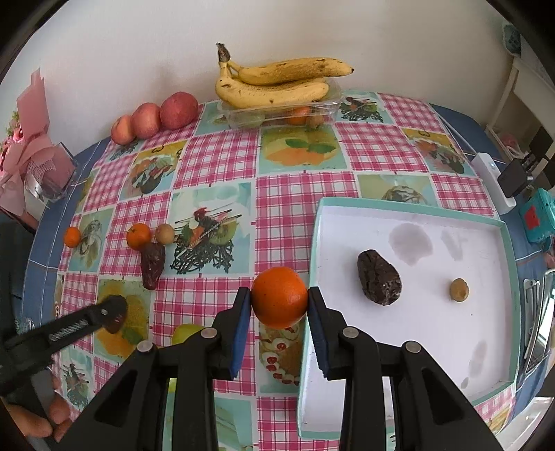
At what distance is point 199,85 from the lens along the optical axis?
348 mm

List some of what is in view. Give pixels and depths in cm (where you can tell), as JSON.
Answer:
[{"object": "clear plastic box", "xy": [281, 113]}, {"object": "dark wrinkled avocado", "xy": [380, 283], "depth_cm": 16.7}, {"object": "table", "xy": [288, 194], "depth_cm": 25.0}, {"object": "small brown round fruit", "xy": [460, 290]}]

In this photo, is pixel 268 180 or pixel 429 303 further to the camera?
pixel 268 180

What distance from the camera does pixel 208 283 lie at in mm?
218

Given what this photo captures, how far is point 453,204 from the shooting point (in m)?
0.218

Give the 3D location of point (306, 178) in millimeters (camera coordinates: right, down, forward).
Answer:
(37, -74, 254)

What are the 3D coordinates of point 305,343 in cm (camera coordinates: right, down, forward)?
(2.4, 8.5, 15.7)

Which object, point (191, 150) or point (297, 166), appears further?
point (191, 150)

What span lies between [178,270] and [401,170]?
1.033 feet

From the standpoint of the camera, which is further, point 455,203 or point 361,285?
point 455,203

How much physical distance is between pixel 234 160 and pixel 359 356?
0.917 ft

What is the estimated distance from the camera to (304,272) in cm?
21.3

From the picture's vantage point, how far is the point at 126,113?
1.211 feet

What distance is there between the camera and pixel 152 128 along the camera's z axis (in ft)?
1.108

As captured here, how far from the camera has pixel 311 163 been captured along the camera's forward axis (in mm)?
262

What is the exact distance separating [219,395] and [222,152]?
316mm

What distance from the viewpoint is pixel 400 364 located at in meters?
0.061

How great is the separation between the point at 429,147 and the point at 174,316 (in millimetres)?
444
